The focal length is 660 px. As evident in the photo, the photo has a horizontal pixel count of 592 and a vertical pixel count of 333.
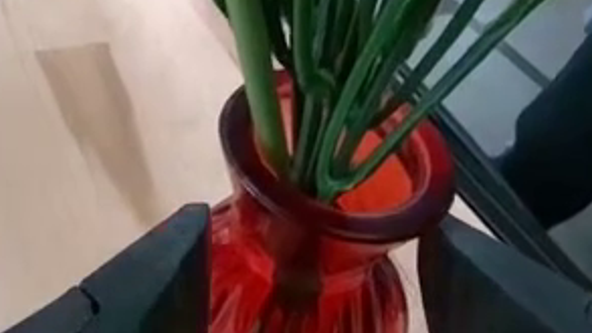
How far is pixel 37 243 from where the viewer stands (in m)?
0.20

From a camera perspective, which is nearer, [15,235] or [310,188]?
[310,188]

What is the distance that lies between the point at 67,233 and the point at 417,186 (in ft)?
0.45

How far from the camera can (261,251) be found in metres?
0.10

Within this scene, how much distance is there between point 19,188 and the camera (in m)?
0.21

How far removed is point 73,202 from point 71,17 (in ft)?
0.36

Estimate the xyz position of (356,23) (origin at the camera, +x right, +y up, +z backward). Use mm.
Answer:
(7, 17, -78)

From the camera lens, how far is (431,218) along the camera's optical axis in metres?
0.10

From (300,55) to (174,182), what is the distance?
15.5cm

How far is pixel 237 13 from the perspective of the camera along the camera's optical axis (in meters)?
0.08

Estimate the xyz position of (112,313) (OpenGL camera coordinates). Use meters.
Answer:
(-0.019, -0.015, -0.068)

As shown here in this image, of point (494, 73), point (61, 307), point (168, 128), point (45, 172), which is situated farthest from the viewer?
point (494, 73)

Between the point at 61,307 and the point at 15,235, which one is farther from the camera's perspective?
the point at 15,235

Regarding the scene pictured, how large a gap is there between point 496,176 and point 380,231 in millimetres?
198

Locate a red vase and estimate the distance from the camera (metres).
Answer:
(310, 295), 0.108 metres

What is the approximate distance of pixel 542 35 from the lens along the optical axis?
2228mm

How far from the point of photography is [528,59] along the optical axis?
6.850 ft

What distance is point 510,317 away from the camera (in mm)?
78
